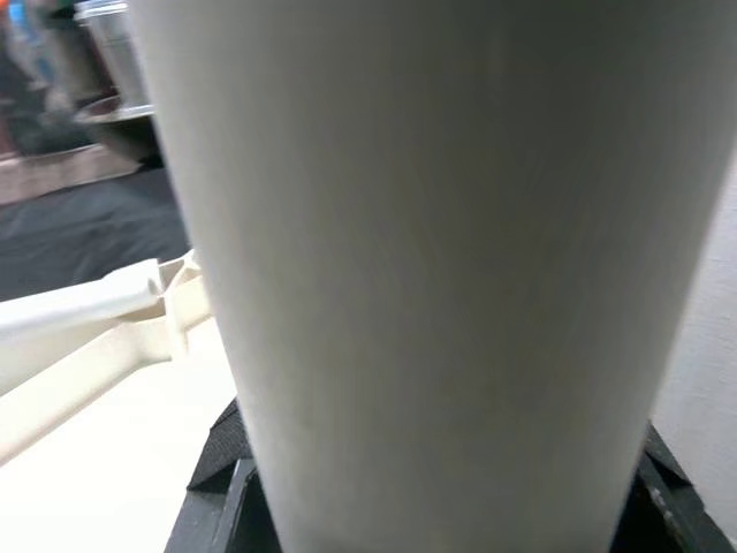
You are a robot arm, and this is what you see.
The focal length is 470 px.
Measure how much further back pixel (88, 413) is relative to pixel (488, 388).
263 millimetres
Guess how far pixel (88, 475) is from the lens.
270 millimetres
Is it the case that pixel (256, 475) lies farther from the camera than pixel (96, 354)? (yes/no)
no
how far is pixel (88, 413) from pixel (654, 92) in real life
363 millimetres
